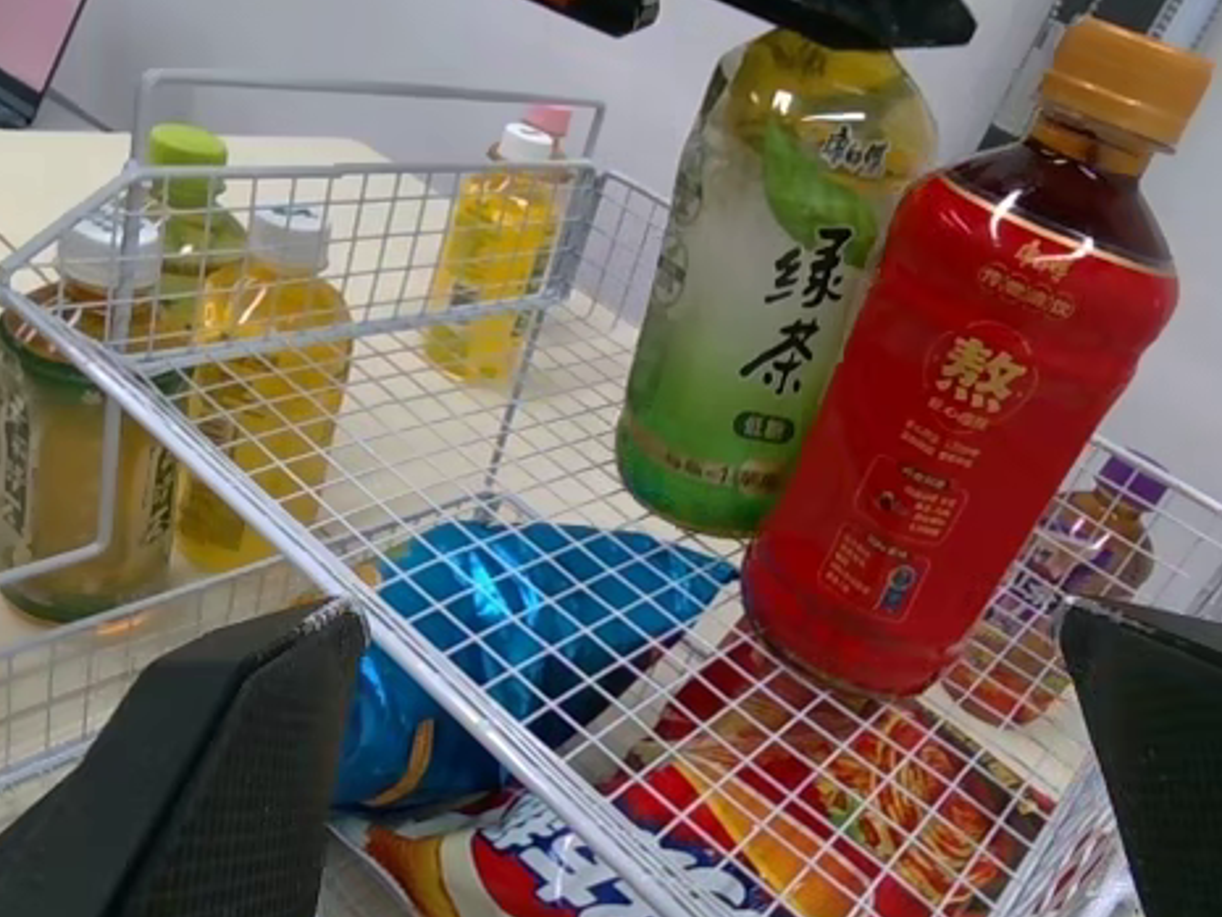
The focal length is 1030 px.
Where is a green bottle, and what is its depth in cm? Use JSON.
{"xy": [766, 292], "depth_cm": 23.9}
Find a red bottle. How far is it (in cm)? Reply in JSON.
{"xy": [950, 398], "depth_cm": 20.7}
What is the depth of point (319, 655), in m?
0.090
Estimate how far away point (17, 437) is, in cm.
33.4
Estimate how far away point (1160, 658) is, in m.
0.086
